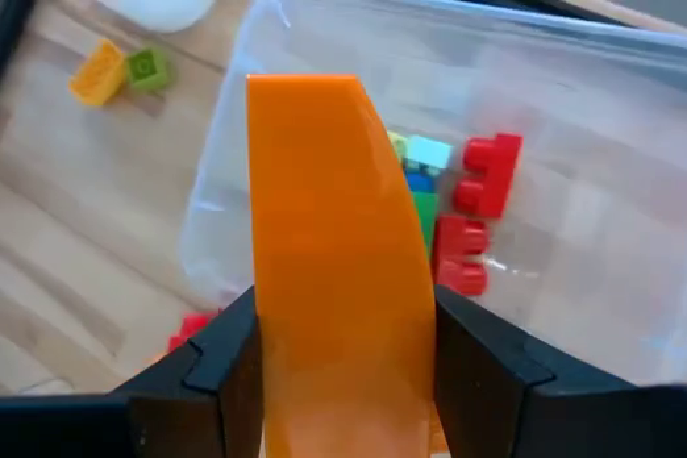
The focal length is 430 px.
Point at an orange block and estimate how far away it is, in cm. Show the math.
Position in the image: (337, 237)
Endpoints: (255, 278), (429, 269)
Span in pixels = sqrt((429 - 255)^2 + (278 - 269)^2) = 174 px
Real span: about 3.5 cm
Depth = focal length * real span / span in pixels = 430 * 3.5 / 174 = 8.6 cm
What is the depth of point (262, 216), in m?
0.085
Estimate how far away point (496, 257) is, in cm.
34.6
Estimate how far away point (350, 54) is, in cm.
38.5
